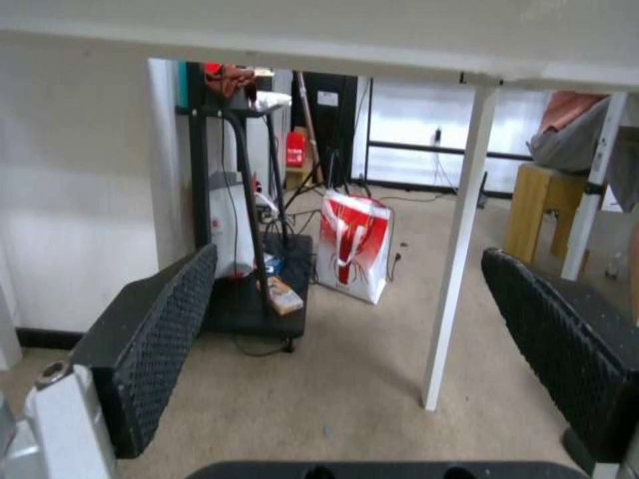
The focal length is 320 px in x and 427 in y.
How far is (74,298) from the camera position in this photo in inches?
38.80

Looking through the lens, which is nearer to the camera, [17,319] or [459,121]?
[17,319]

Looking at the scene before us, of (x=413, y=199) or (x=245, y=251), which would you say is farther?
(x=413, y=199)

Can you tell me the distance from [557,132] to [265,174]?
5.103 ft

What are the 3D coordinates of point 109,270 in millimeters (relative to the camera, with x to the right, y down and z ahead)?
(-627, 67, 959)

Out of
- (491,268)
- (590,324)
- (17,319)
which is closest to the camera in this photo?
(590,324)

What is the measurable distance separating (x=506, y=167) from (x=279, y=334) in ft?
9.038

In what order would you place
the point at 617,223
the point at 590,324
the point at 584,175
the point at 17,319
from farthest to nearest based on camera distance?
1. the point at 584,175
2. the point at 617,223
3. the point at 17,319
4. the point at 590,324

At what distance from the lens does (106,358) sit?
0.219 feet

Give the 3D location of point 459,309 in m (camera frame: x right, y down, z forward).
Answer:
(0.610, 0.228, 1.419)

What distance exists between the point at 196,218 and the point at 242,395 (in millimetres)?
438

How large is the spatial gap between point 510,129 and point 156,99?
2980 mm

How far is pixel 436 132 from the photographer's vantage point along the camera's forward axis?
2913 mm

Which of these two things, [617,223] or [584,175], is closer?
[617,223]

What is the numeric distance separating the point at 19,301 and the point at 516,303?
4.370 ft

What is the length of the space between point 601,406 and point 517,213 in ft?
7.108

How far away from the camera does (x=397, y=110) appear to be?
2867 mm

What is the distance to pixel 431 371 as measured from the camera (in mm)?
906

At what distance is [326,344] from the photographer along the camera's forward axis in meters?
1.160

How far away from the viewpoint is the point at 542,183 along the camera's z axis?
1.740 m

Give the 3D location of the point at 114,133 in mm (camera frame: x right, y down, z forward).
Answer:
(-540, -211, 847)

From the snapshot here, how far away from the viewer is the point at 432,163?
2.968m

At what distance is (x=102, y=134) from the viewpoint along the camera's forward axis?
2.776ft
